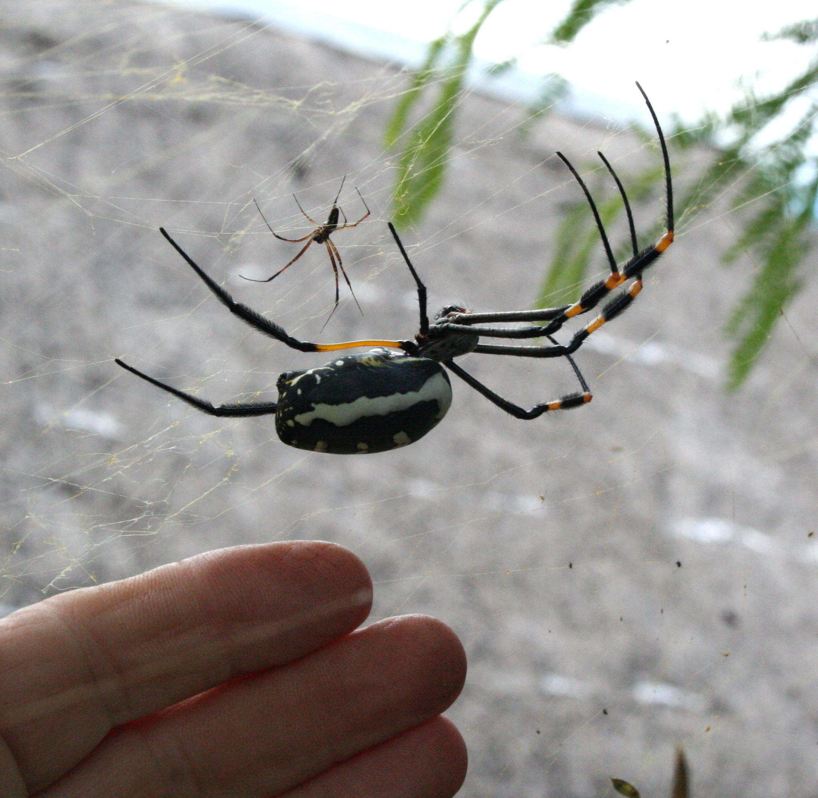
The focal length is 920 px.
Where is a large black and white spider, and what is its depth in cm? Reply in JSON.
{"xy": [423, 361], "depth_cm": 12.9}
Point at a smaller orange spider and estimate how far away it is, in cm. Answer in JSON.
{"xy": [320, 239], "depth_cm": 16.1}
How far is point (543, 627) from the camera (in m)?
0.22
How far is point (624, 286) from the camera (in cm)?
13.4
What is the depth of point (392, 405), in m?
0.12
